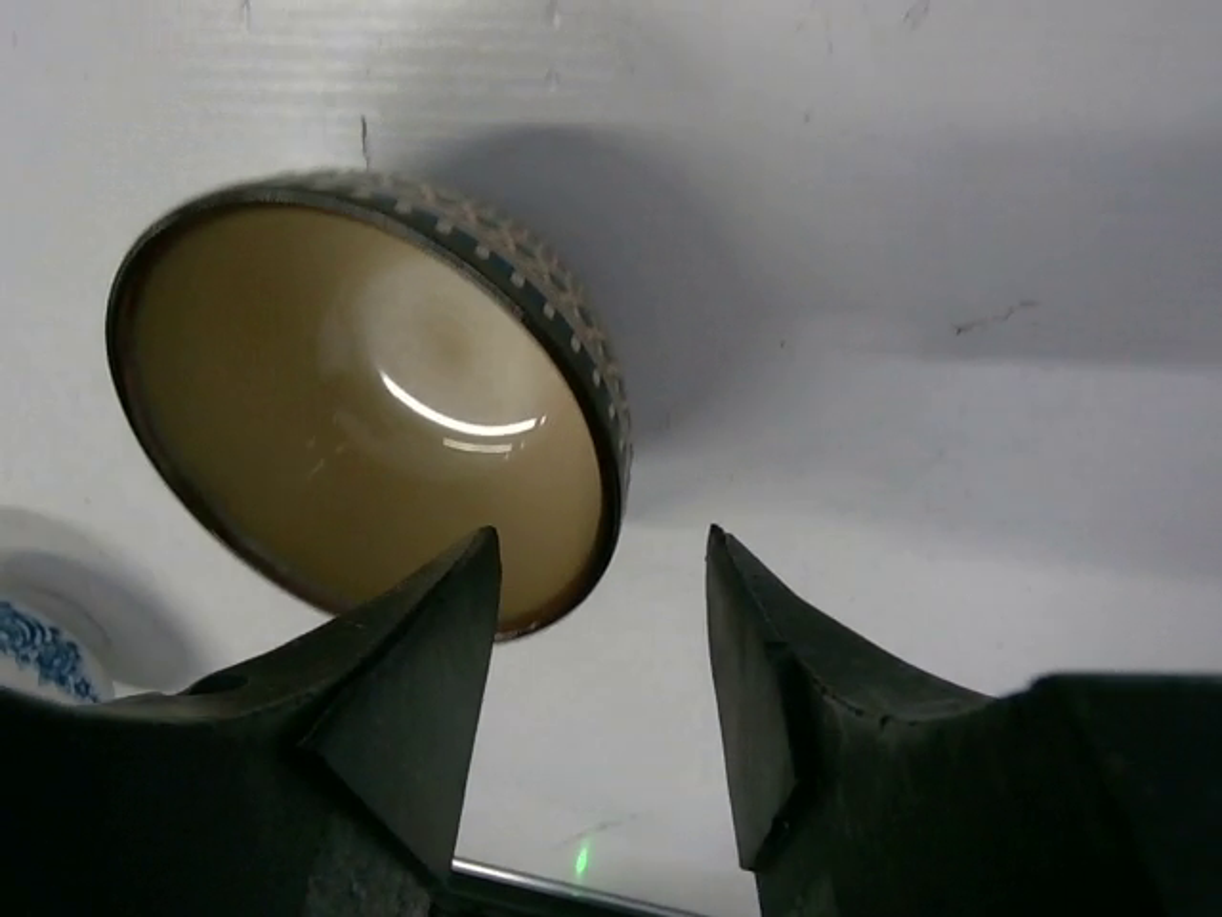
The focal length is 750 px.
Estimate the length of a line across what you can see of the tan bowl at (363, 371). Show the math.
Actual size: about 11.0 cm
Edges: (111, 357), (629, 434)
Size in pixels = sqrt((629 - 111)^2 + (434 - 357)^2) = 524 px
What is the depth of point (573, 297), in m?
0.142
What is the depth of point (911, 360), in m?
0.175
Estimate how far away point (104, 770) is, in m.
0.043
